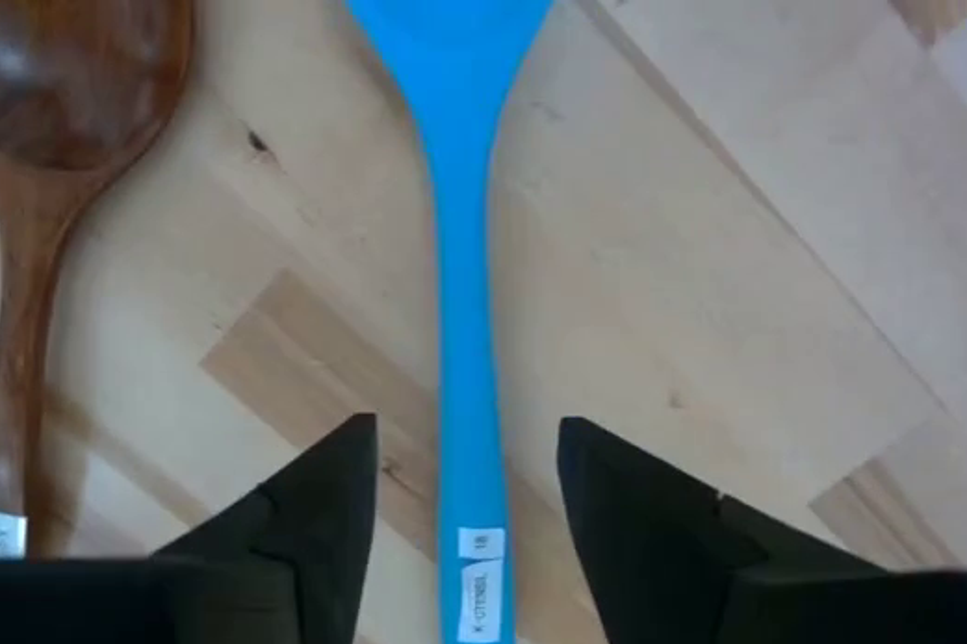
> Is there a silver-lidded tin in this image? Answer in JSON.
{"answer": false}
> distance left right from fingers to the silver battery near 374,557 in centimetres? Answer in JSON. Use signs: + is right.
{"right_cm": null}
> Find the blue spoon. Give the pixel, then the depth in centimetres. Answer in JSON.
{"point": [459, 279], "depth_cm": 14.2}
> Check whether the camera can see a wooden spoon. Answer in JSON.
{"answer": true}
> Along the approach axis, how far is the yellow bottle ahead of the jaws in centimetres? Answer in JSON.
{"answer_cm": null}
